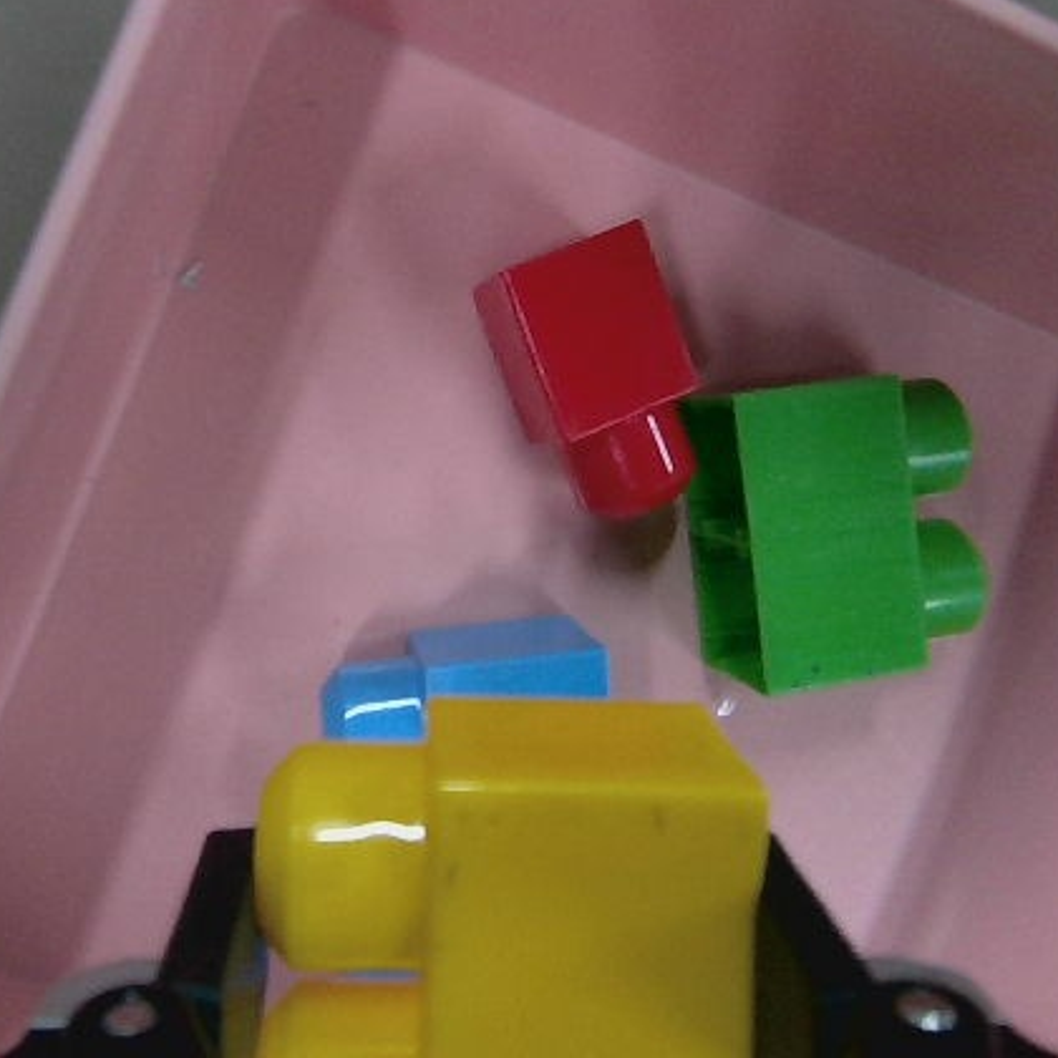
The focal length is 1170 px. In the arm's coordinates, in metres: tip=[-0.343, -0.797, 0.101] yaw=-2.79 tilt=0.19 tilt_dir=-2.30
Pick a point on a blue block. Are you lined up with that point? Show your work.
Blue block: at (472, 676)
Going straight down, the gripper lands at: (505, 877)
Error right in the picture ≈ 0.011 m (as if seen from straight overhead; perspective puts the point's pixel left of the landing spot)
Error up in the picture ≈ 0.012 m
Picture right, in the arm's axes = (cos(yaw), sin(yaw)) = (cos(-2.79), sin(-2.79)) = (-0.939, -0.344)
Picture up, in the arm's axes = (-sin(yaw), cos(yaw)) = (0.344, -0.939)
Move = error right × picture right + error up × picture up = 0.011 × (-0.939, -0.344) + 0.012 × (0.344, -0.939) = (-0.006, -0.015) m
Goal = tip + move = (-0.343, -0.797) + (-0.006, -0.015) = (-0.349, -0.812) m
Length of the move = √((-0.006)² + (-0.015)²) = 0.016 m
Lined up (within 0.02 m)? 0.016 < 0.02, so yes
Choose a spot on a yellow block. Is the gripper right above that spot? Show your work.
Yellow block: at (522, 870)
Going straight down, the gripper lands at: (505, 877)
Error right in the picture ≈ -0.007 m
Error up in the picture ≈ 0.014 m
Picture right, in the arm's axes = (cos(yaw), sin(yaw)) = (cos(-2.79), sin(-2.79)) = (-0.939, -0.344)
Picture up, in the arm's axes = (-sin(yaw), cos(yaw)) = (0.344, -0.939)
Move = error right × picture right + error up × picture up = -0.007 × (-0.939, -0.344) + 0.014 × (0.344, -0.939) = (0.011, -0.011) m
Goal = tip + move = (-0.343, -0.797) + (0.011, -0.011) = (-0.332, -0.808) m
Length of the move = √(0.011² + (-0.011)²) = 0.016 m
Lined up (within 0.02 m)? 0.016 < 0.02, so yes
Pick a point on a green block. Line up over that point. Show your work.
Green block: at (824, 532)
Going straight down, the gripper lands at: (505, 877)
Error right in the picture ≈ 0.083 m
Error up in the picture ≈ 0.039 m
Picture right, in the arm's axes = (cos(yaw), sin(yaw)) = (cos(-2.79), sin(-2.79)) = (-0.939, -0.344)
Picture up, in the arm's axes = (-sin(yaw), cos(yaw)) = (0.344, -0.939)
Move = error right × picture right + error up × picture up = 0.083 × (-0.939, -0.344) + 0.039 × (0.344, -0.939) = (-0.065, -0.065) m
Goal = tip + move = (-0.343, -0.797) + (-0.065, -0.065) = (-0.408, -0.862) m
Length of the move = √((-0.065)² + (-0.065)²) = 0.092 m
Lined up before moving (within 0.02 m)? 0.092 ≥ 0.02, so no
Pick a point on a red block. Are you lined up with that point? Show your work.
Red block: at (590, 353)
Going straight down, the gripper lands at: (505, 877)
Error right in the picture ≈ 0.036 m
Error up in the picture ≈ 0.076 m
Picture right, in the arm's axes = (cos(yaw), sin(yaw)) = (cos(-2.79), sin(-2.79)) = (-0.939, -0.344)
Picture up, in the arm's axes = (-sin(yaw), cos(yaw)) = (0.344, -0.939)
Move = error right × picture right + error up × picture up = 0.036 × (-0.939, -0.344) + 0.076 × (0.344, -0.939) = (-0.008, -0.084) m
Goal = tip + move = (-0.343, -0.797) + (-0.008, -0.084) = (-0.351, -0.881) m
Length of the move = √((-0.008)² + (-0.084)²) = 0.084 m
Lined up (within 0.02 m)? 0.084 ≥ 0.02, so no
